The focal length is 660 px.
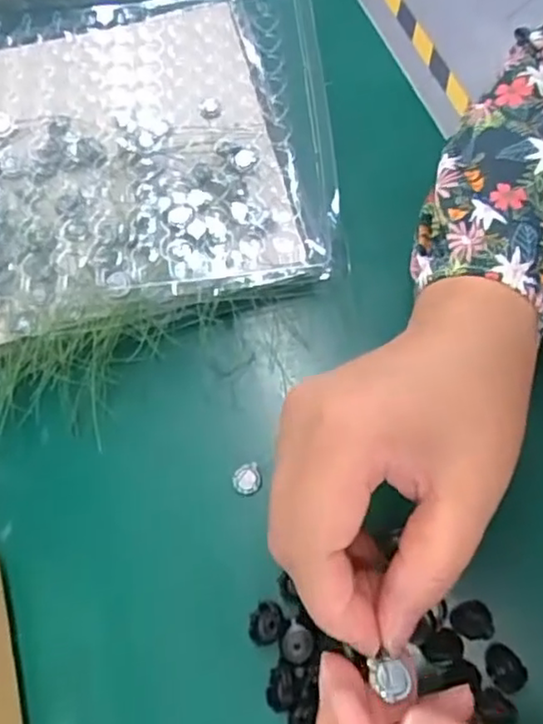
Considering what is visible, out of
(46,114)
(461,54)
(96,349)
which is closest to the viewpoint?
(96,349)

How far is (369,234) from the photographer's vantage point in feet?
1.18

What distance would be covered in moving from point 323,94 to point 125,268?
14.7 cm

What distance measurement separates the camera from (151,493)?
0.32m

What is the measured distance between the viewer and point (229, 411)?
32.7 cm

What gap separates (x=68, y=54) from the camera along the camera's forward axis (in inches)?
14.75

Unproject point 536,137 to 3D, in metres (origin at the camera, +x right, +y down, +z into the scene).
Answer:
(0.122, -0.103, 0.282)

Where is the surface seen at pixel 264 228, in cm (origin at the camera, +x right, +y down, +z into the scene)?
(-0.3, -6.8, 32.7)

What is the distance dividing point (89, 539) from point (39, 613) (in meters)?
0.03

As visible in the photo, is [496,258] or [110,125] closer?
[496,258]

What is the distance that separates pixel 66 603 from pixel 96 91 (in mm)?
258

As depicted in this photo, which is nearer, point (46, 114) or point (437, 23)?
point (46, 114)

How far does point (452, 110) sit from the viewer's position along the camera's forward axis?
4.325ft

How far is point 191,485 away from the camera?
1.037ft

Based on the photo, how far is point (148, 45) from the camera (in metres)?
0.37

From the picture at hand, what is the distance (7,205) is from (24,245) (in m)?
0.03

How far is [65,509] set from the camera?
319 millimetres

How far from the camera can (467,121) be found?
317mm

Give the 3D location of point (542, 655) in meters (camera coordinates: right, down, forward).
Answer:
(0.125, 0.133, 0.313)

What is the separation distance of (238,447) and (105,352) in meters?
0.08

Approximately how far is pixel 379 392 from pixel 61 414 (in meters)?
0.18

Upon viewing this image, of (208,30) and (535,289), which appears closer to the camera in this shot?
(535,289)

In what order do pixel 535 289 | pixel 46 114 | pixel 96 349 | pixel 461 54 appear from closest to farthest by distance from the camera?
1. pixel 535 289
2. pixel 96 349
3. pixel 46 114
4. pixel 461 54
